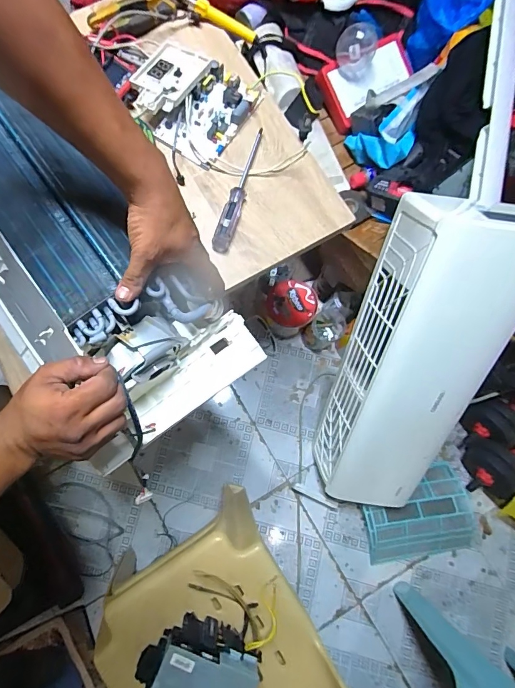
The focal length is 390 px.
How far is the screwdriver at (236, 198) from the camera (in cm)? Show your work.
Edges: (262, 128), (218, 253)
Real span parallel to the image plane ≈ 21.5 cm
Span in the image = √((262 - 218)² + (253 - 128)²) = 133 px
Depth = focal length × real span / span in the image = 390 × 21.5 / 133 = 63.0 cm
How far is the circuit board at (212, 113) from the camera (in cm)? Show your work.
Edges: (237, 76), (177, 153)
Real span parallel to the image plane ≈ 16.6 cm
Span in the image = √((237 - 177)² + (153 - 76)²) = 98 px
Depth = focal length × real span / span in the image = 390 × 16.6 / 98 = 66.1 cm
